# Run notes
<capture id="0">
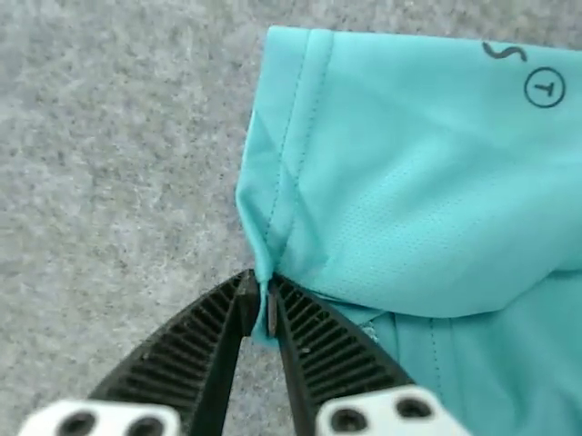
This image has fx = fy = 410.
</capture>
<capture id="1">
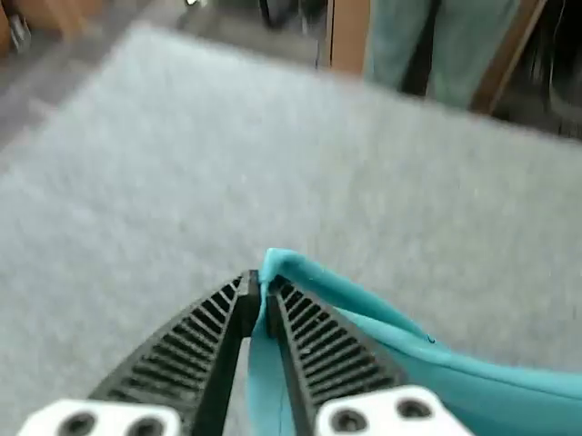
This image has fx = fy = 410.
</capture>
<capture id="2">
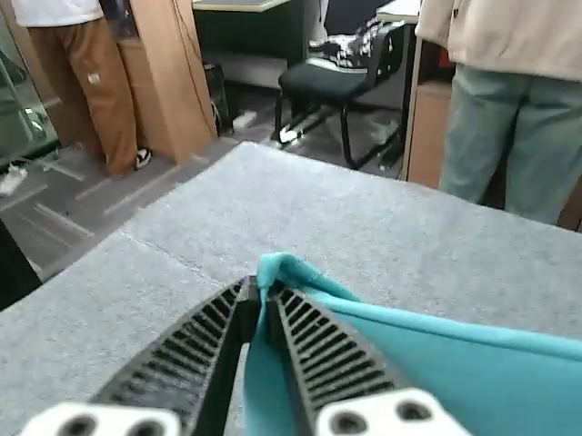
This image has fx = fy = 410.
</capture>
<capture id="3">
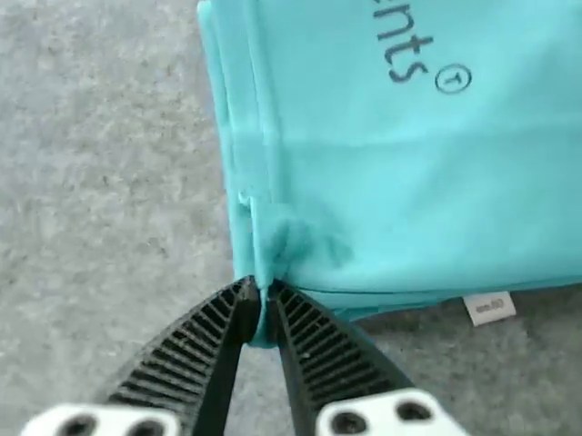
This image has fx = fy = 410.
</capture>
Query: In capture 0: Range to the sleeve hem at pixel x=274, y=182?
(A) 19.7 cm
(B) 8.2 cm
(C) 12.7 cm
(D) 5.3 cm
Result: (C) 12.7 cm
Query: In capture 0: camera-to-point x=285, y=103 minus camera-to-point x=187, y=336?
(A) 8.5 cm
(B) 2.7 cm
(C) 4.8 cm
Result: (B) 2.7 cm
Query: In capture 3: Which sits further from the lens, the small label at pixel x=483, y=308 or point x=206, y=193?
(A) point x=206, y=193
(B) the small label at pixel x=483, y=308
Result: (A) point x=206, y=193
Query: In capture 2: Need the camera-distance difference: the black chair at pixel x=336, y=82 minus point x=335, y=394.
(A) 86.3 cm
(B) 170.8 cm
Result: (B) 170.8 cm
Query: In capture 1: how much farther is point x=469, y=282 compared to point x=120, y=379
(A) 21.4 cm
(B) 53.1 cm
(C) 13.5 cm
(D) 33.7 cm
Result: (D) 33.7 cm
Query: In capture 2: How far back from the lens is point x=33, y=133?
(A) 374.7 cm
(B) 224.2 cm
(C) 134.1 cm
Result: (B) 224.2 cm
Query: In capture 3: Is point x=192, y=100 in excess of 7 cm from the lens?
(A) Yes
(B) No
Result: (A) Yes
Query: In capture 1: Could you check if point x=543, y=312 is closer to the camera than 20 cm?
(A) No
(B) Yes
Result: (A) No
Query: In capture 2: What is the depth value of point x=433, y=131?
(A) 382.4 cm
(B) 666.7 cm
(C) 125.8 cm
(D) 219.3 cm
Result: (C) 125.8 cm
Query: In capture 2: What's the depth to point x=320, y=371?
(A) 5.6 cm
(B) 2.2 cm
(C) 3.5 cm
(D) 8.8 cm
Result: (D) 8.8 cm
